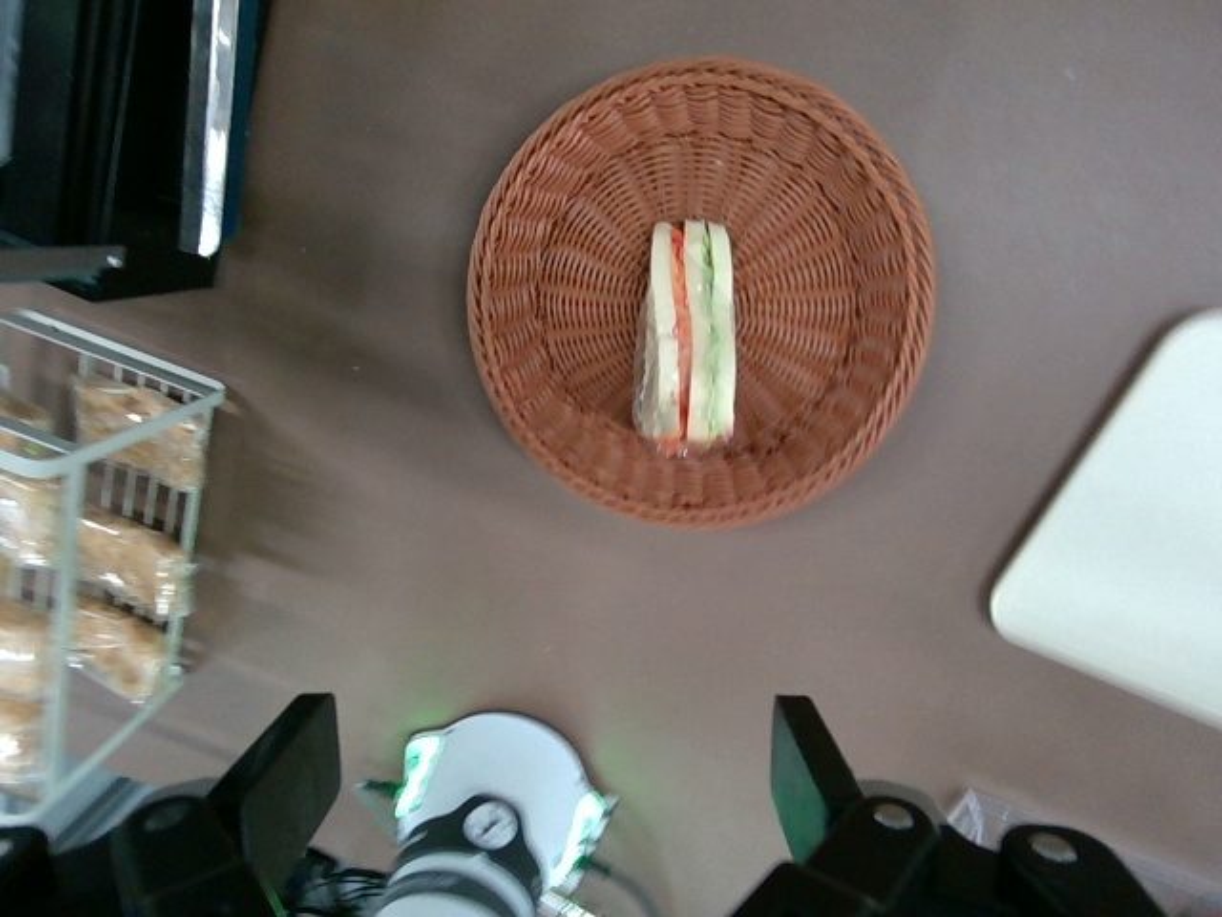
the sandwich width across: 6 centimeters
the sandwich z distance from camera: 44 centimeters
